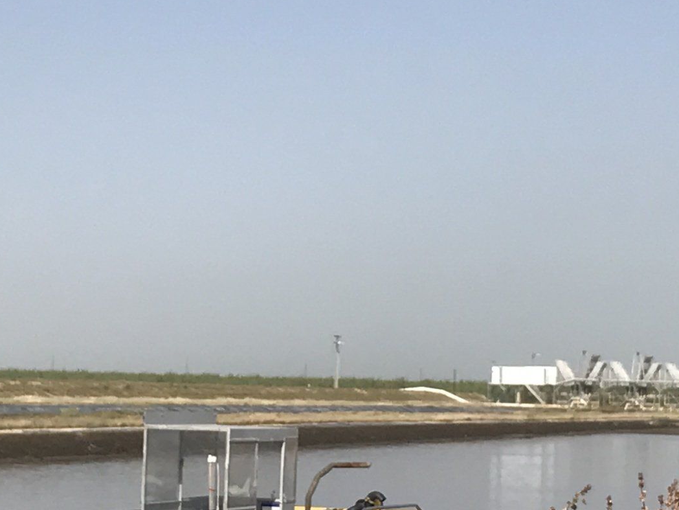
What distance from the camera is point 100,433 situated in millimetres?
48968

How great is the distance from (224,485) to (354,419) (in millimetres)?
59645

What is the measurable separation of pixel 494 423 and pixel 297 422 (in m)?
13.8

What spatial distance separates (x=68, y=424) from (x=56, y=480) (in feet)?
60.9

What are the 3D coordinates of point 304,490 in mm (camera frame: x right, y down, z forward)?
(-784, 5287, 33313)

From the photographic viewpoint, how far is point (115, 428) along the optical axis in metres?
52.8

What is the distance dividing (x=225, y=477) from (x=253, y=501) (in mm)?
533

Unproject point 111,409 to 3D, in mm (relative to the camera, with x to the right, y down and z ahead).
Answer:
(-11160, 7562, 72610)

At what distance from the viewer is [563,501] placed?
108 ft

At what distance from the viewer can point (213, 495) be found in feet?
49.1

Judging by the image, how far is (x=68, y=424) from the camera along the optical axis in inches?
2101

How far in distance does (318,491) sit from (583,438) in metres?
39.6

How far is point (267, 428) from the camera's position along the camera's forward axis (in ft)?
50.1

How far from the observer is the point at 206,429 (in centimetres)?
1512

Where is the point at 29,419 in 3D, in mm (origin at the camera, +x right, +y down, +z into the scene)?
(-11348, 6022, 54392)

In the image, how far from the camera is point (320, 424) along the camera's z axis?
66.1m

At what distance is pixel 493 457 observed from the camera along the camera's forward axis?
52.0 m

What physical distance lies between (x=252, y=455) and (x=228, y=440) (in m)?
0.53
